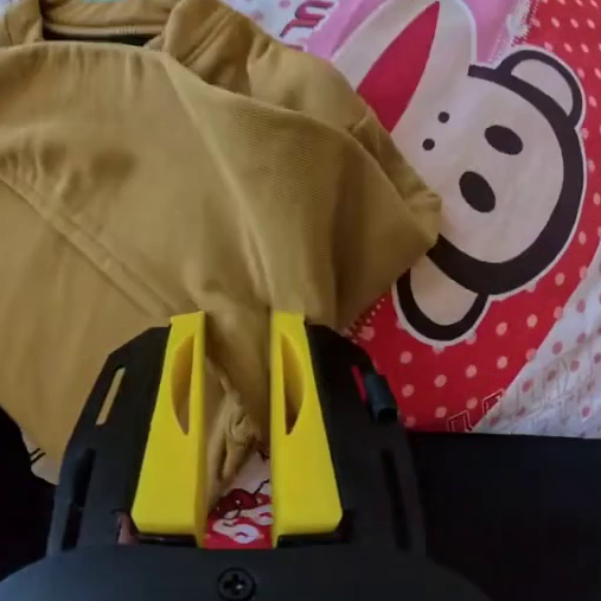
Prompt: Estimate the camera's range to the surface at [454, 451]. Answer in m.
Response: 0.181 m

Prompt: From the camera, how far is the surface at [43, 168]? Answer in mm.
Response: 187 mm

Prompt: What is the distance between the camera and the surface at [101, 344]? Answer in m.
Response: 0.202 m

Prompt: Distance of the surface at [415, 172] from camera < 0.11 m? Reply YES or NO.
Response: NO

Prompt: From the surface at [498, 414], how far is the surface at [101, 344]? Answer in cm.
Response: 28.2 cm

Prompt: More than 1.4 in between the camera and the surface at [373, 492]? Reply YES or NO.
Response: YES

